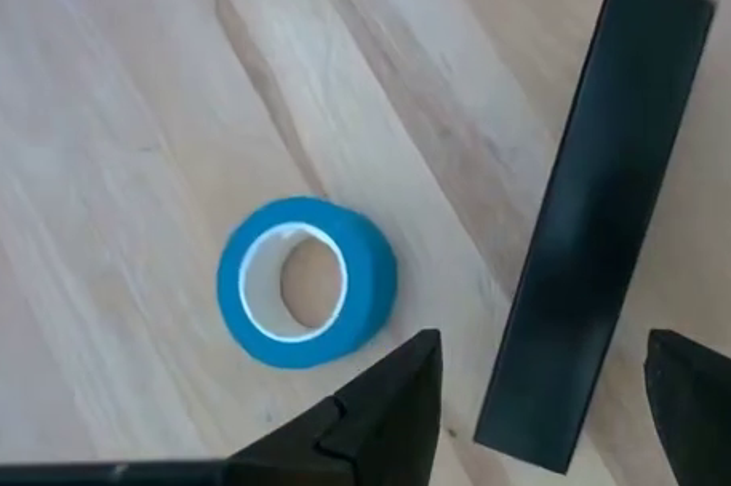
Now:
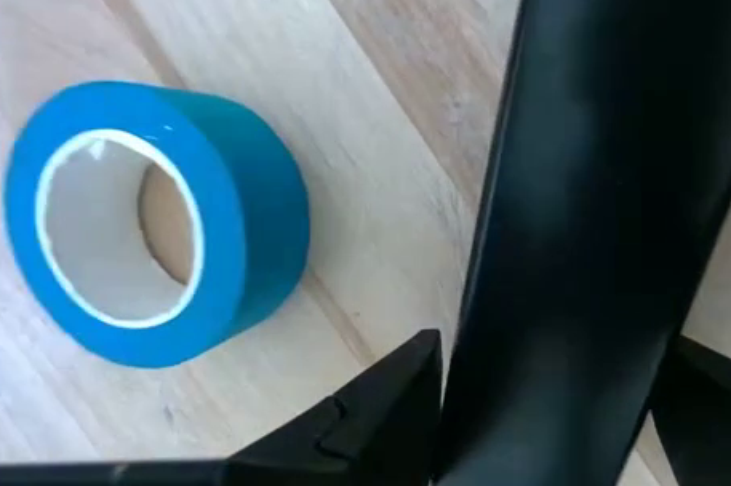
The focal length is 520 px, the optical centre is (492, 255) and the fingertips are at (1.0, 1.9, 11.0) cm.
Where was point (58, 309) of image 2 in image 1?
[238, 327]
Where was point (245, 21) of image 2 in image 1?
[374, 173]
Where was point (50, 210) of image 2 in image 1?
[248, 266]
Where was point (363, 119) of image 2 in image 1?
[440, 232]
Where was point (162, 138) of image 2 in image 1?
[331, 229]
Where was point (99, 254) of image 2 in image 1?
[266, 296]
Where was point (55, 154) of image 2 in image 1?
[263, 234]
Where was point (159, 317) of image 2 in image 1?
[306, 335]
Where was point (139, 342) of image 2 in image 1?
[288, 351]
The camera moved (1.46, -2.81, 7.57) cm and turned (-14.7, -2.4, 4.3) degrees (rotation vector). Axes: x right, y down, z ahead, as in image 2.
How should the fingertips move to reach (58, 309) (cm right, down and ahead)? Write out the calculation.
Match in image 1: (238, 327)
Lens distortion: small
With the camera's turn undone = (238, 327) rotated by (14.7, 2.4, -4.3) degrees = (267, 210)
Parallax in x = 267 − 58 = 209 px
Pixels from centre = 267 − 492 = -225 px
Depth = (focal length × move right − pixels from centre × move ahead) ÷ parallax = (520 × 1.46 − (-225) × 7.57) ÷ 209 = (759.2 − (-1703.25)) ÷ 209 = 2462.45 ÷ 209 = 11.8 cm
Right of the camera ≈ -10.0 cm
Down from the camera ≈ 1.2 cm
From the fingertips = (right, down, depth) − fingertips = (-10.0, 1.2, 11.8) − (1.0, 1.9, 11.0) = (-11.0, -0.7, 0.8) cm
Between the fingers? no
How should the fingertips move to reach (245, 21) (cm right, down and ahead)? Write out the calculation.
Match in image 1: (374, 173)
Lens distortion: small
With the camera's turn undone = (374, 173) rotated by (14.7, 2.4, -4.3) degrees = (377, 38)
Parallax in x = 377 − 245 = 132 px
Pixels from centre = 377 − 492 = -115 px
Depth = (focal length × move right − pixels from centre × move ahead) ÷ parallax = (520 × 1.46 − (-115) × 7.57) ÷ 132 = (759.2 − (-870.55)) ÷ 132 = 1629.75 ÷ 132 = 12.3 cm
Right of the camera = (x − centre x) × depth ÷ focal length = (245 − 492) × 12.3 ÷ 520 = -5.8 cm
Down from the camera = (y − centre y) × depth ÷ focal length = (21 − 255) × 12.3 ÷ 520 = -5.5 cm
From the fingertips = (right, down, depth) − fingertips = (-5.8, -5.5, 12.3) − (1.0, 1.9, 11.0) = (-6.8, -7.4, 1.3) cm
Between the fingers? no
